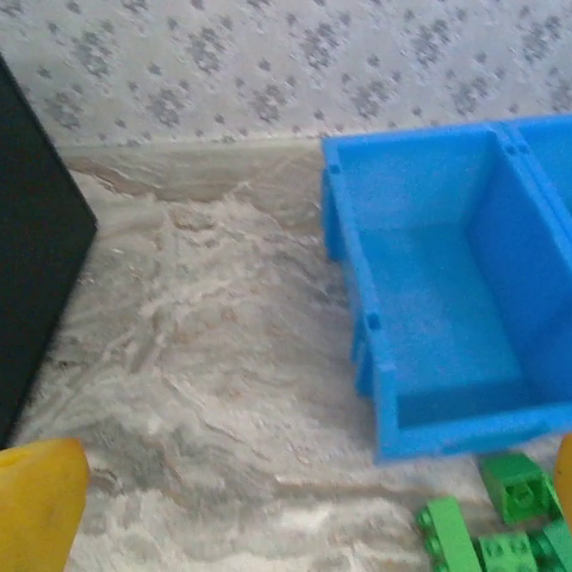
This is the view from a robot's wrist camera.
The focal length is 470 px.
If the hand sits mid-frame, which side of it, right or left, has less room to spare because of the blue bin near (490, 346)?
Right.
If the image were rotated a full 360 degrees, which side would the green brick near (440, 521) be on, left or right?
Right.
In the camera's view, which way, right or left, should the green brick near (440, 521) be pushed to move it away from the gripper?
Right.
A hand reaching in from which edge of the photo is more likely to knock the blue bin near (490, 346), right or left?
Right.
